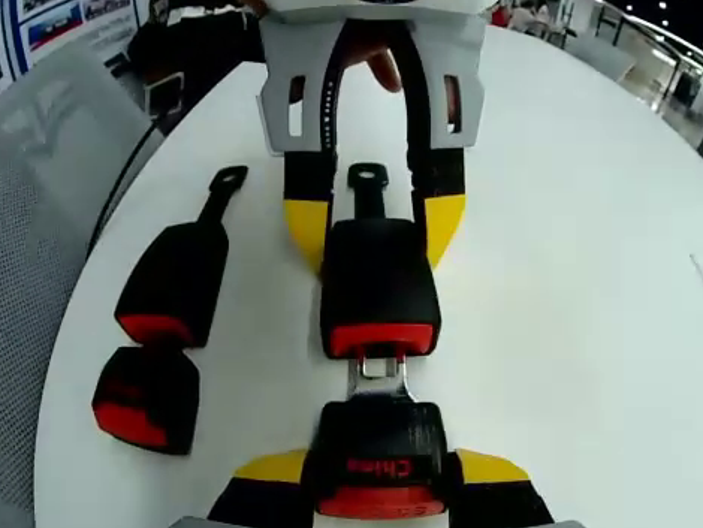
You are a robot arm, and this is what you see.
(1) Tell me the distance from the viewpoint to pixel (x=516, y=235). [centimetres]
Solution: 20.0 cm.
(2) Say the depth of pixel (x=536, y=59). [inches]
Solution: 24.8 in.
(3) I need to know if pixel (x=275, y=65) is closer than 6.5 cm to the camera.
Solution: No.
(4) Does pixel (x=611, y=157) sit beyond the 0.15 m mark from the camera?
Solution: Yes.
